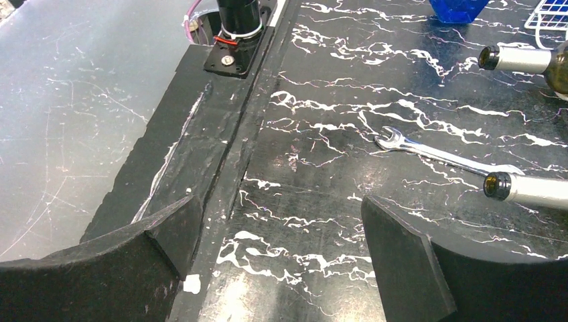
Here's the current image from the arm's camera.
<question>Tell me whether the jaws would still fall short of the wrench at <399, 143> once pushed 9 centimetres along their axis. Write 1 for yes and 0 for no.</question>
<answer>1</answer>
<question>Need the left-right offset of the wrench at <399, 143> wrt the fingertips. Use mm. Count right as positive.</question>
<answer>+147</answer>
